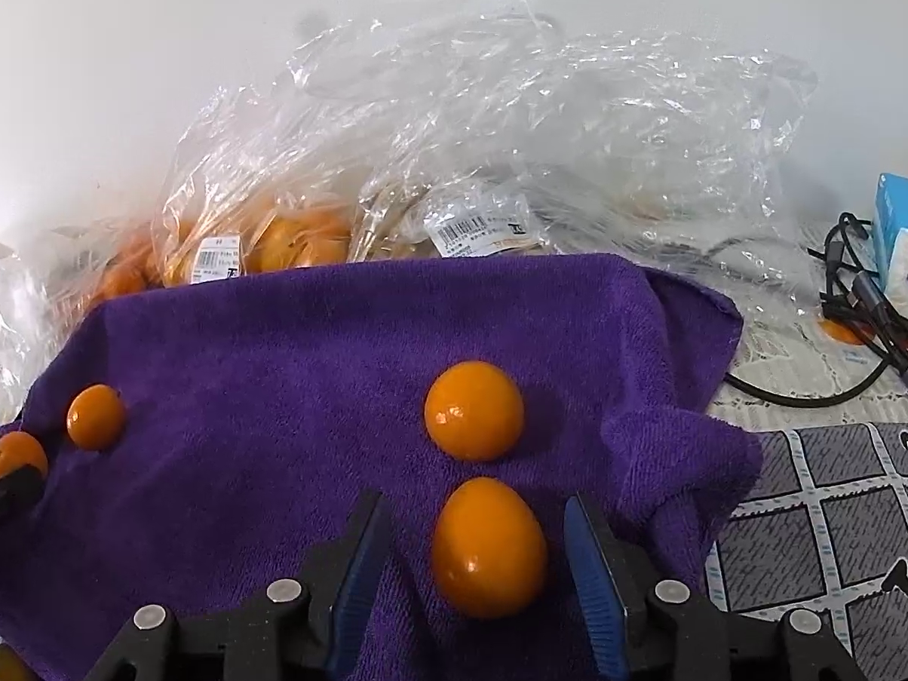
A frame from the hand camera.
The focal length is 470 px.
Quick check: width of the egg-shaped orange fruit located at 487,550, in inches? 1.2 inches.
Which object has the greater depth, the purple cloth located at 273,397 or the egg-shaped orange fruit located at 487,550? The purple cloth.
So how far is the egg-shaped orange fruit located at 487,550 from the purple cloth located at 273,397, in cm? 13.3 centimeters.
